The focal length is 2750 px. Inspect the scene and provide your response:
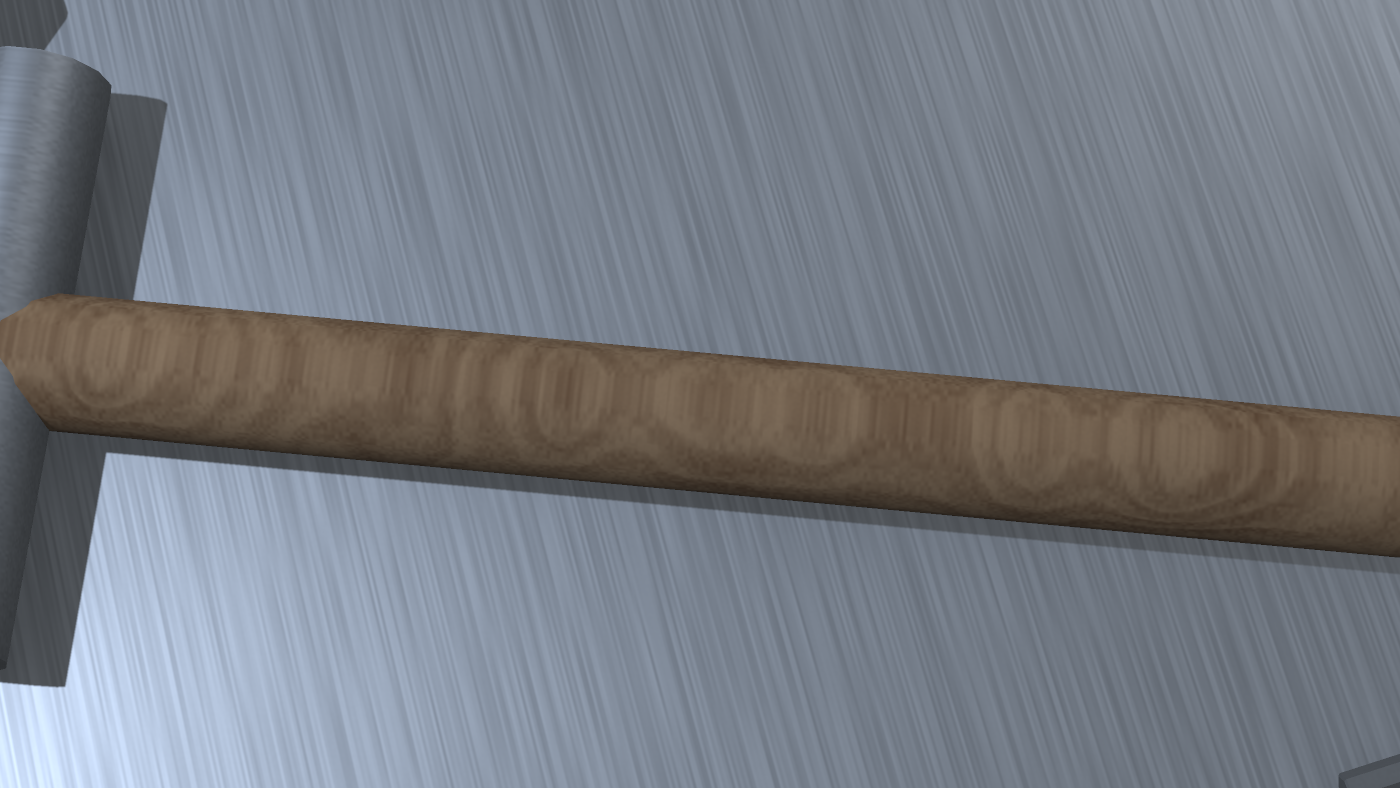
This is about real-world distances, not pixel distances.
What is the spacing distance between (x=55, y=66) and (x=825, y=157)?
0.143m

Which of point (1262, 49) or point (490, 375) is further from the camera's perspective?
point (1262, 49)

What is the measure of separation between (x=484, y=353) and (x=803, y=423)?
57 millimetres

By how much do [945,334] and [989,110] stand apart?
46 millimetres

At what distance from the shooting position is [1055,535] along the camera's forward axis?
0.495 m

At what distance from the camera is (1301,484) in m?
0.473

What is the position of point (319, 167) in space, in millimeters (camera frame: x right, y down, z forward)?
(-72, -43, 519)

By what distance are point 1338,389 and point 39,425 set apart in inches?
9.25

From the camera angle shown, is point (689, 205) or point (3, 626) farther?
point (689, 205)

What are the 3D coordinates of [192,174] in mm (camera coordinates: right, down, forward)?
(-96, -41, 519)

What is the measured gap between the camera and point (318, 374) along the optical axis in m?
0.479

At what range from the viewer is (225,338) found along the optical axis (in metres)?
0.482

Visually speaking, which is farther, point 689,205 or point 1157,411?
point 689,205

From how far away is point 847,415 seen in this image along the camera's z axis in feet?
1.562

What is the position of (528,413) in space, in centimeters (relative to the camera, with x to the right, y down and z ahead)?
(-3.0, 0.3, 47.8)

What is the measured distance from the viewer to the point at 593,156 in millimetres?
519

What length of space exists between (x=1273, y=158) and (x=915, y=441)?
99 mm

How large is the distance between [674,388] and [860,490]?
0.037 metres

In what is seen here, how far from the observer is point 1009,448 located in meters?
0.474

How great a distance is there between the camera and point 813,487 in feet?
1.575

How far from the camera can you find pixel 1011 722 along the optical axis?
48.5 cm
